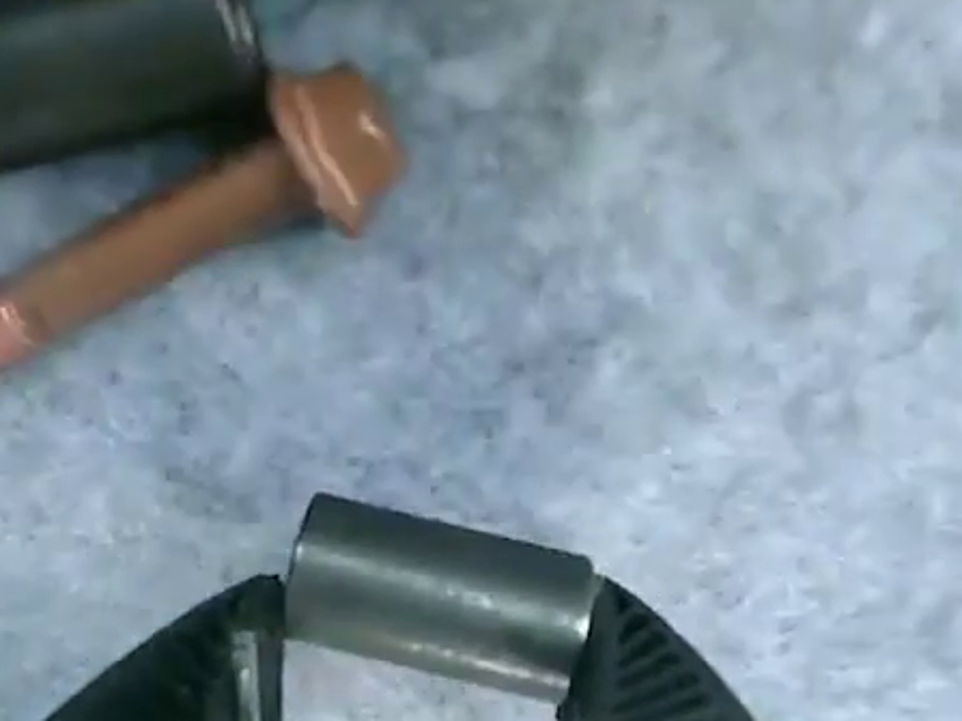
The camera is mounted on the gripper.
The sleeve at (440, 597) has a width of 0.017m.
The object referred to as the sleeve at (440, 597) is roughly 0.035m long.
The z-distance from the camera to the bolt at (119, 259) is 0.111m.
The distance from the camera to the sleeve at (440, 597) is 0.110m.
